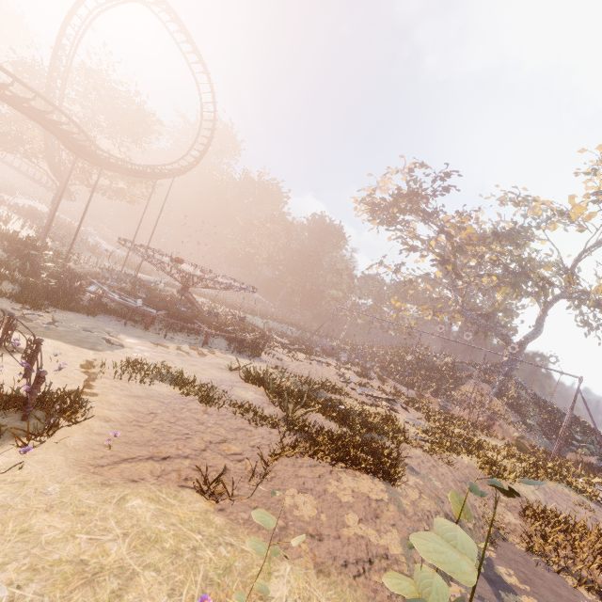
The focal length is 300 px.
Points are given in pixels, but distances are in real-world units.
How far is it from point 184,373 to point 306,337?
34.8m

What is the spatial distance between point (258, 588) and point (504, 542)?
8.73 metres

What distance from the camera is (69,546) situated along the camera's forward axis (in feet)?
11.9

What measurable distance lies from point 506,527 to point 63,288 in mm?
22318

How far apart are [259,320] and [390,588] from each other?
36.5m

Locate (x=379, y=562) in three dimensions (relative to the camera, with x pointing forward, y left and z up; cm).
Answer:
(529, -138, -460)

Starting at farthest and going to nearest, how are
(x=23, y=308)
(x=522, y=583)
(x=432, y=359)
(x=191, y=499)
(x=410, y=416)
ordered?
(x=432, y=359) → (x=410, y=416) → (x=23, y=308) → (x=522, y=583) → (x=191, y=499)

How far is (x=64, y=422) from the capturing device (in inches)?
222

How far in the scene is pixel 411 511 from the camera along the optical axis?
7.32m

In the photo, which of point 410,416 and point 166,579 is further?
point 410,416

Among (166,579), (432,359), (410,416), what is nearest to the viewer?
(166,579)

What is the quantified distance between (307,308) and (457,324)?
40.4 metres

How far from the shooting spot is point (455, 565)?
2.58 meters

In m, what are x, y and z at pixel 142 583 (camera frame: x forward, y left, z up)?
(3.52, 1.85, -3.30)

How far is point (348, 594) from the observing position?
4.48 metres

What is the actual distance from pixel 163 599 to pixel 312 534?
272 cm

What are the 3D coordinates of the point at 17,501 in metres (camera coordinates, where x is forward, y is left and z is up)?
(3.96, 3.73, -2.64)

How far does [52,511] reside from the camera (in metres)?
4.00

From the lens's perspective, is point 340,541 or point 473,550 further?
point 340,541

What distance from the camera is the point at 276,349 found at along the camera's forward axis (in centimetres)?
2386

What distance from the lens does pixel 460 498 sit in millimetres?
3725

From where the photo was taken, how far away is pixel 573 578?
784cm

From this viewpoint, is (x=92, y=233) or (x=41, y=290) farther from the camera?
(x=92, y=233)
